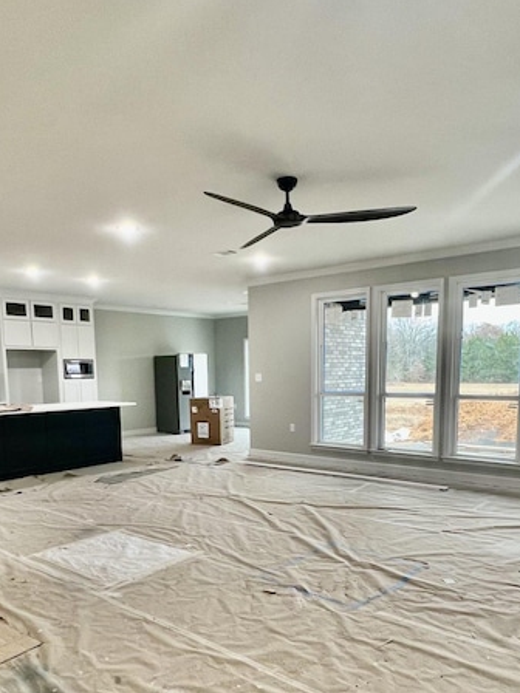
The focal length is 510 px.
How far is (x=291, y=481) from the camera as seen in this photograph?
228 inches

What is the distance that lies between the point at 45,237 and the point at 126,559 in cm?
336

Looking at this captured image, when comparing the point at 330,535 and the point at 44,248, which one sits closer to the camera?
the point at 330,535

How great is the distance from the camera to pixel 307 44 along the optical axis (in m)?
2.42

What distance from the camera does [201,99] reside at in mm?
2838

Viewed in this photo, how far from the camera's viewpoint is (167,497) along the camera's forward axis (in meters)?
5.10

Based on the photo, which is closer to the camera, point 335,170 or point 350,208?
point 335,170

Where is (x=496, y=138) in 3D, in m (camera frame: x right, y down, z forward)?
(1.38, -1.15, 3.36)

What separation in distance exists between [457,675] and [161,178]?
137 inches

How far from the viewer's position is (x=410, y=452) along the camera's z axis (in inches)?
242

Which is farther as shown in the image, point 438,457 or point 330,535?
point 438,457

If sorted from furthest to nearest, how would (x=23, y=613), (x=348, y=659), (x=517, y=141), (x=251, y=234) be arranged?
(x=251, y=234), (x=517, y=141), (x=23, y=613), (x=348, y=659)

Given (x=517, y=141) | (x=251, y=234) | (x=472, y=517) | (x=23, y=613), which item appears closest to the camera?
(x=23, y=613)

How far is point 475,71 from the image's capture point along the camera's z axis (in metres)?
2.66

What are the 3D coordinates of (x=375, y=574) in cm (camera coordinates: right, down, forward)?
(72, 145, 301)

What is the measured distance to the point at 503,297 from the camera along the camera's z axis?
576cm

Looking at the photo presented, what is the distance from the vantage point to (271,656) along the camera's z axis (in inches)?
82.0

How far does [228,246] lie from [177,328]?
228 inches

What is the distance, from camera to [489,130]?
10.7 feet

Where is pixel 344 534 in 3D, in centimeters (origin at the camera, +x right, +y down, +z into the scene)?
(66, 150, 382)

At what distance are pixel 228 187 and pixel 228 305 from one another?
6.35 m

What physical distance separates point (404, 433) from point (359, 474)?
29.0 inches

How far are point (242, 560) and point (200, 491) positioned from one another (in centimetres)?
212
